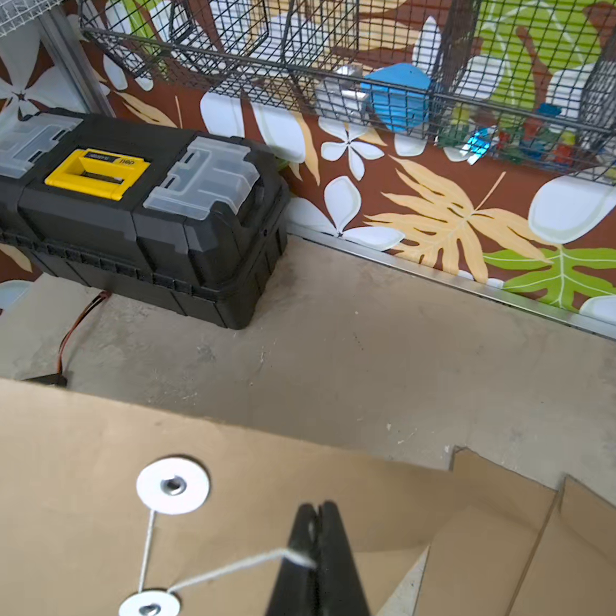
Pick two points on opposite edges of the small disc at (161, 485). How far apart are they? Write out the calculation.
Physical span ≈ 2.5 cm
Edges: (136, 485), (209, 485)
Span in pixels = 209 − 136 = 73 px
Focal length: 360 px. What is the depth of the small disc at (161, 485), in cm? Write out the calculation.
Depth = focal length × physical span / span in pixels = 360 × 2.5 / 73 = 12.3 cm
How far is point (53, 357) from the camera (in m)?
0.533
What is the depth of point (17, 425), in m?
0.111
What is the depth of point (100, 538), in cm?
13.4
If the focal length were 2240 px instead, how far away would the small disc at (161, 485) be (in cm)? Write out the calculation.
Depth = focal length × physical span / span in pixels = 2240 × 2.5 / 73 = 76.7 cm
